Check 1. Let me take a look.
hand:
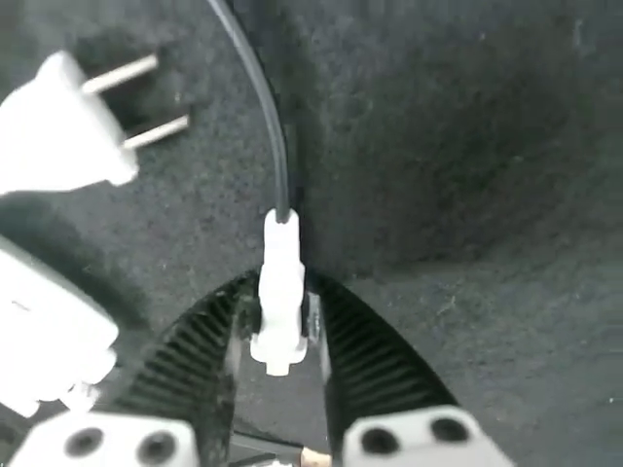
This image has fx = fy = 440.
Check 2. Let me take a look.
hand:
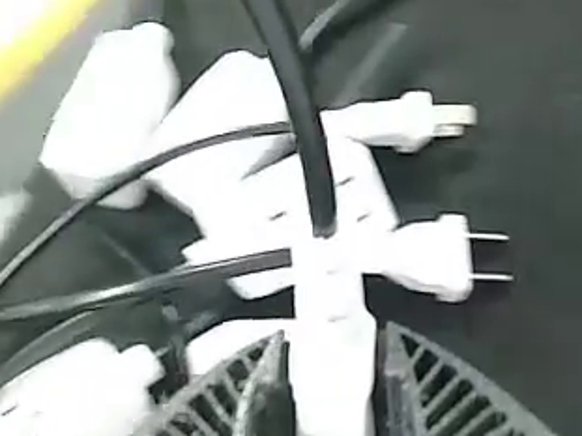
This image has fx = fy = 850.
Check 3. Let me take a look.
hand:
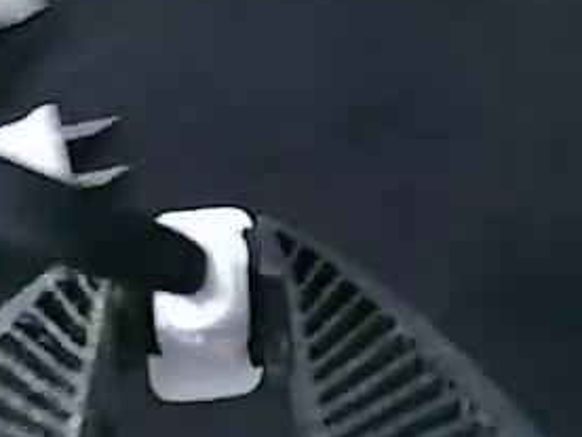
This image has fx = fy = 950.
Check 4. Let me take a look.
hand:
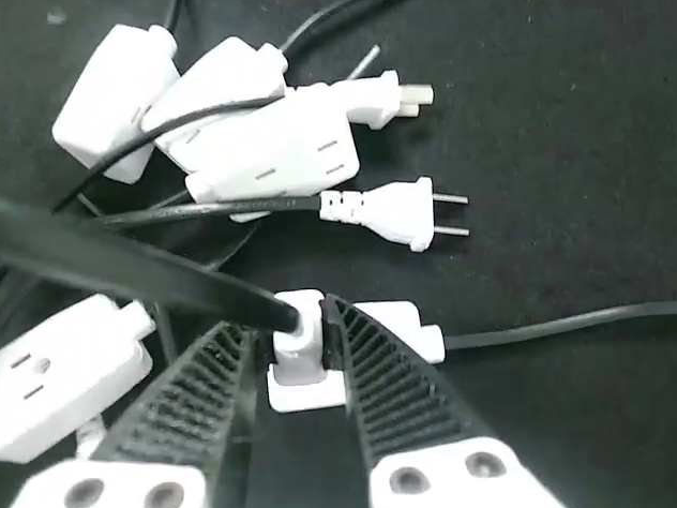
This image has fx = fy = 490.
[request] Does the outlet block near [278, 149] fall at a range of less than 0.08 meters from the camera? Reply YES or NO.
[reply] NO
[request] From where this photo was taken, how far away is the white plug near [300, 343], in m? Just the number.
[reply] 0.120
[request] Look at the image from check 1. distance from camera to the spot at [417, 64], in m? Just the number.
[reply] 0.082
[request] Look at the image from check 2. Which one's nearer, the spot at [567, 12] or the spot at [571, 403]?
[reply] spot at [571, 403]
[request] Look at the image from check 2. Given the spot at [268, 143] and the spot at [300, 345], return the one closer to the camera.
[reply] spot at [300, 345]
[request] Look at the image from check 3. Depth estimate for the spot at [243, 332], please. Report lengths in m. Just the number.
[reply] 0.126
